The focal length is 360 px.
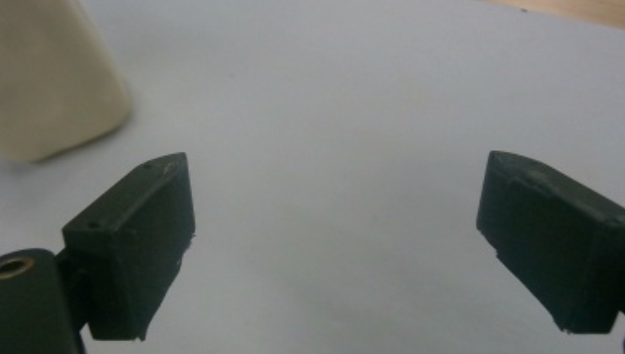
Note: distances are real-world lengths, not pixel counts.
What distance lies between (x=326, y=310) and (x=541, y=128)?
0.177 meters

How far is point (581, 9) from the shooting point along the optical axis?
31.4 centimetres

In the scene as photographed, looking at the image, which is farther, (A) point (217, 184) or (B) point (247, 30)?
(B) point (247, 30)

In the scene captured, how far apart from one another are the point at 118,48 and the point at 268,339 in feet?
0.818

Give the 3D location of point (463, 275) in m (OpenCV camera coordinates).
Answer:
(0.075, 0.049, 0.179)

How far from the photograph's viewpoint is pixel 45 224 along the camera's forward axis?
0.651 feet

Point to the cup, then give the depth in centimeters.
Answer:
(35, 66), 17.6 centimeters

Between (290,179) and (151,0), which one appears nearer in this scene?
(290,179)

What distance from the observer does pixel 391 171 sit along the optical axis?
213 millimetres

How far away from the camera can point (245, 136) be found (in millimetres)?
229

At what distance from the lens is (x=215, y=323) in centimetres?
16.9

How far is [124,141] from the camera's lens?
22.9 cm

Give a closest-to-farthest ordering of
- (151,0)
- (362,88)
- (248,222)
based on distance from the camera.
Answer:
(248,222), (362,88), (151,0)

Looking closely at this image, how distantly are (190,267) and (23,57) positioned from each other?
0.425 feet

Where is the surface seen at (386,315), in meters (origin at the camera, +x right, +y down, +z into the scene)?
(0.034, 0.065, 0.169)

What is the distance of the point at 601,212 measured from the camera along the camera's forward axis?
0.219ft

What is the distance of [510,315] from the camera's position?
0.168 m

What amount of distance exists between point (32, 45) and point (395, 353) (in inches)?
8.72
